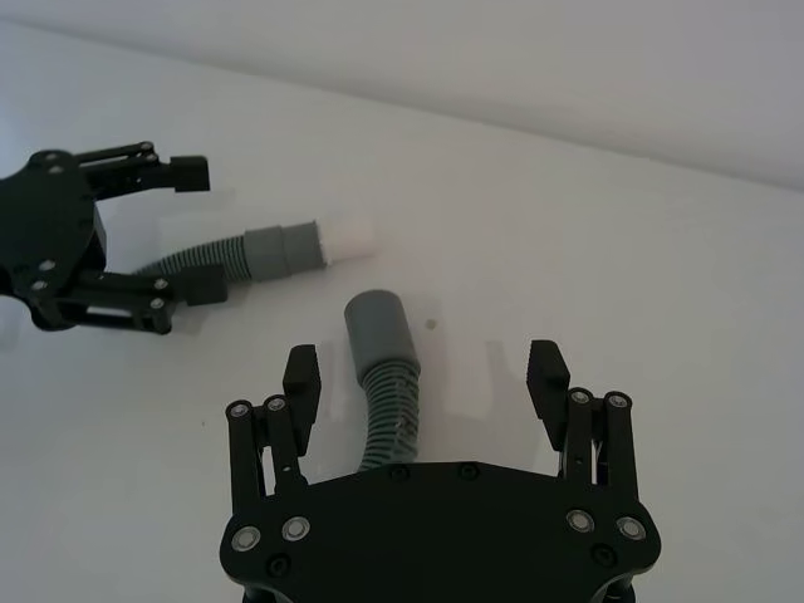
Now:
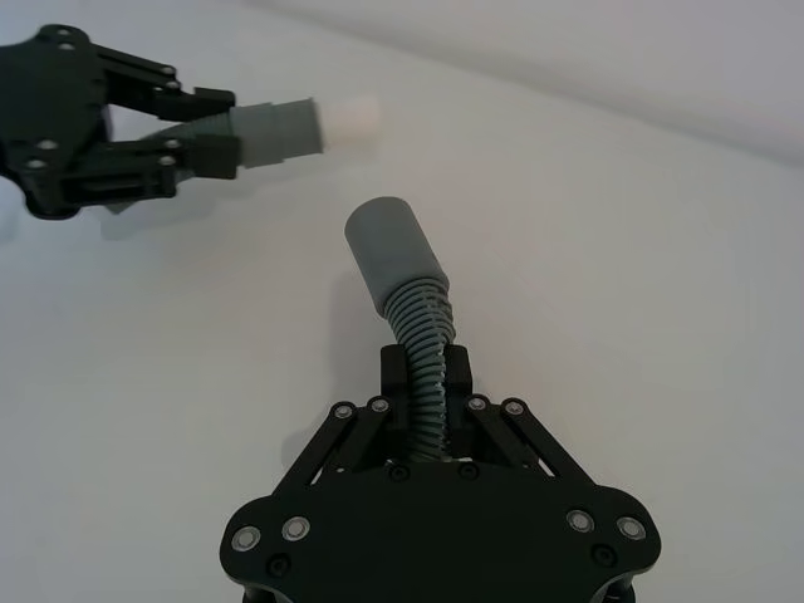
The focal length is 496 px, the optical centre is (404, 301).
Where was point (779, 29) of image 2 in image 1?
[734, 69]
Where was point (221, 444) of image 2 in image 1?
hidden
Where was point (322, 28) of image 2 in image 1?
[306, 94]
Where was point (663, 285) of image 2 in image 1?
[648, 324]
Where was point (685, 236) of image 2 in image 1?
[665, 273]
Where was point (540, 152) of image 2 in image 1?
[522, 200]
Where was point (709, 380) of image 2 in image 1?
[698, 415]
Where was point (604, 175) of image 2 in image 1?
[584, 218]
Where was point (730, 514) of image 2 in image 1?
[729, 548]
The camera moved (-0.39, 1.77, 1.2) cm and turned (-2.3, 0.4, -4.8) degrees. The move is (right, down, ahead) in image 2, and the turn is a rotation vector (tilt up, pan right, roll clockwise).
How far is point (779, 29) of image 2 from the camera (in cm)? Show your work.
Match in image 1: (734, 69)
Lens distortion: small
With the camera's turn undone = (734, 69) rotated by (2.3, -0.4, 4.8) degrees = (754, 74)
Shift in y = 74 - 29 = 45 px
Pixels from centre = 74 - 301 = -227 px
Depth = (focal length × move down - pixels from centre × move ahead) / shift = (496 × 1.77 - (-227) × 1.2) / 45 = (877.92 - (-272.4)) / 45 = 1150.32 / 45 = 25.6 cm
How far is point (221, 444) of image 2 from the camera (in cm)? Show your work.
Match in image 1: hidden, so can't triangulate
Depth by eye ≈ 17.6 cm
